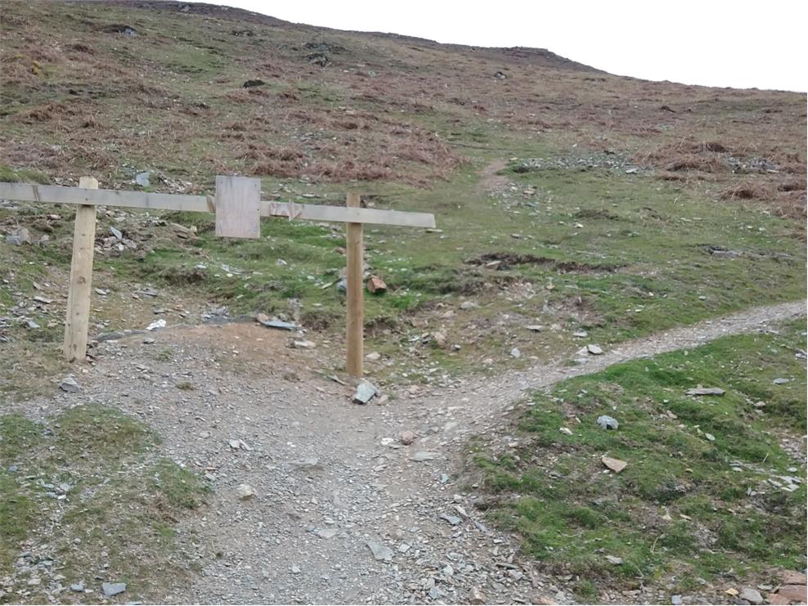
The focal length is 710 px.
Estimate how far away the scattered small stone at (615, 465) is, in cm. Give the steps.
Opposite edges: (600, 460), (626, 467)
Actual span ≈ 27.1 cm
Apparent span = √((626 − 600)² + (467 − 460)²) = 27 px
Distance from the camera = focal length × actual span / apparent span = 710 × 27.1 / 27 = 712.6 cm
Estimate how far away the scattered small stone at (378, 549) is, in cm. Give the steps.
Opposite edges: (366, 543), (392, 558)
Actual span ≈ 25.5 cm
Apparent span = √((392 − 366)² + (558 − 543)²) = 30 px
Distance from the camera = focal length × actual span / apparent span = 710 × 25.5 / 30 = 603.5 cm
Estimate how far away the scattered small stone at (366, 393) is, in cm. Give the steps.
Opposite edges: (371, 383), (355, 402)
Actual span ≈ 33.5 cm
Apparent span = √((371 − 355)² + (402 − 383)²) = 25 px
Distance from the camera = focal length × actual span / apparent span = 710 × 33.5 / 25 = 951.4 cm
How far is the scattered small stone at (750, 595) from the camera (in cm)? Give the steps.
Opposite edges: (740, 592), (763, 600)
Actual span ≈ 19.9 cm
Apparent span = √((763 − 740)² + (600 − 592)²) = 24 px
Distance from the camera = focal length × actual span / apparent span = 710 × 19.9 / 24 = 588.7 cm
